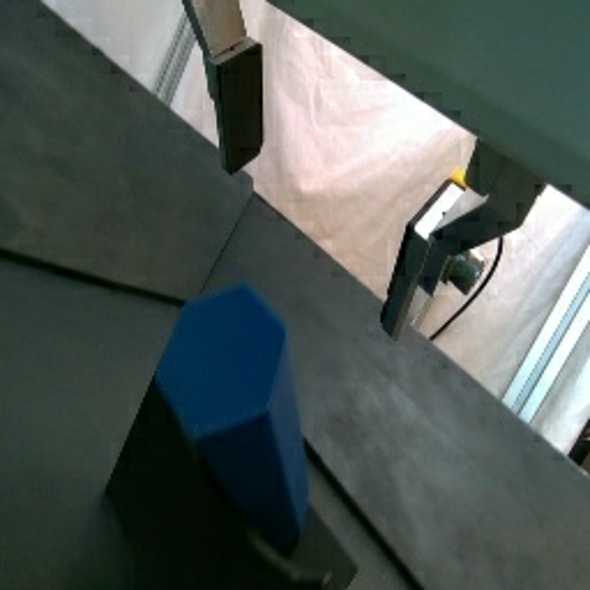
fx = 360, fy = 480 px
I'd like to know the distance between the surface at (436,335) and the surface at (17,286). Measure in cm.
The distance is about 52.8 cm.

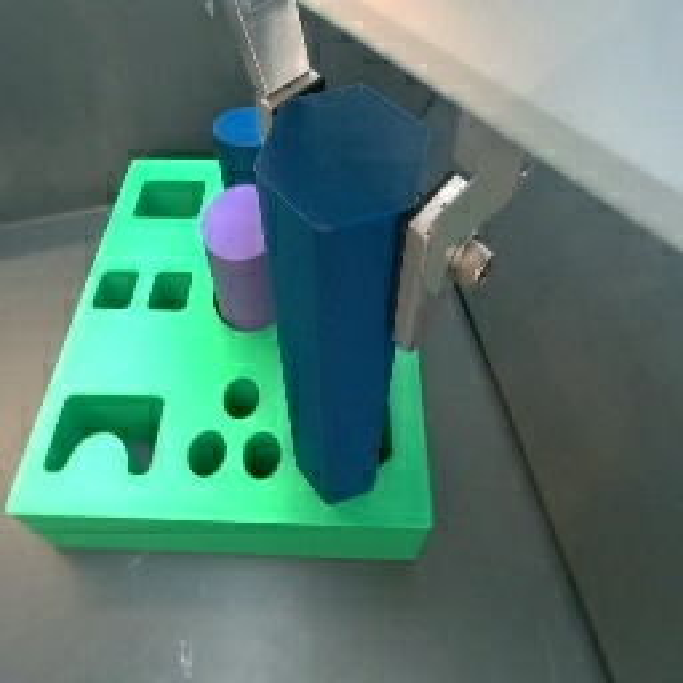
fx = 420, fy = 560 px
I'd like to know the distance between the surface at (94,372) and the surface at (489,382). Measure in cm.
The distance is about 27.6 cm.

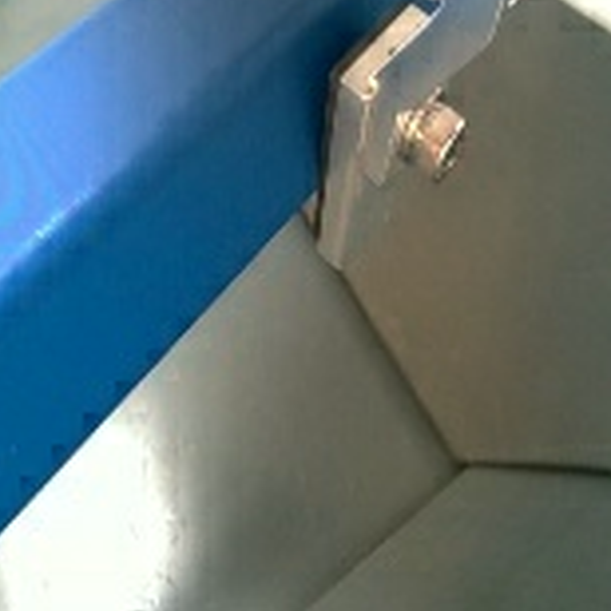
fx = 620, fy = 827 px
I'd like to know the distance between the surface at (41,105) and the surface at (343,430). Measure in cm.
The distance is about 20.3 cm.

